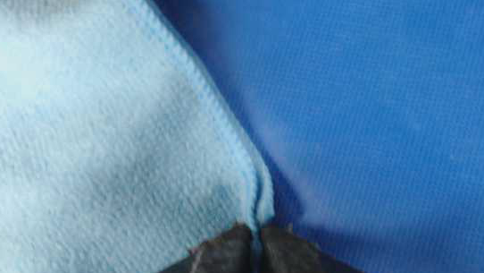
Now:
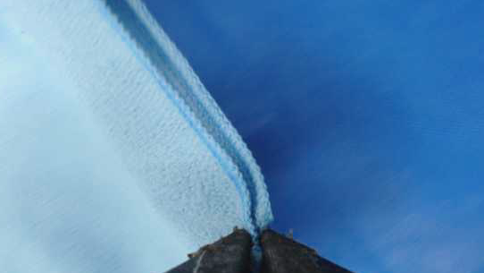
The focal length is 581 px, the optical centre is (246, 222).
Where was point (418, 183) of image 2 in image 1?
out of view
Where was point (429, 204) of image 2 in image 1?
out of view
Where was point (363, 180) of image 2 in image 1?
[421, 209]
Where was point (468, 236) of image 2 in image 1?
out of view
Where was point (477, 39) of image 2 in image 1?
out of view
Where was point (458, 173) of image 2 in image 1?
out of view
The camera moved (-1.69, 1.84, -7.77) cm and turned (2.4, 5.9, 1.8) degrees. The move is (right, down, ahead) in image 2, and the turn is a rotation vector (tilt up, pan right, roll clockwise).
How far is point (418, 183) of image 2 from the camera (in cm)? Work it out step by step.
Match in image 1: out of view, so can't triangulate
Estimated depth ~ 22.9 cm
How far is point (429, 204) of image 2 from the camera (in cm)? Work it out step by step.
Match in image 1: out of view, so can't triangulate
Estimated depth ~ 22.8 cm
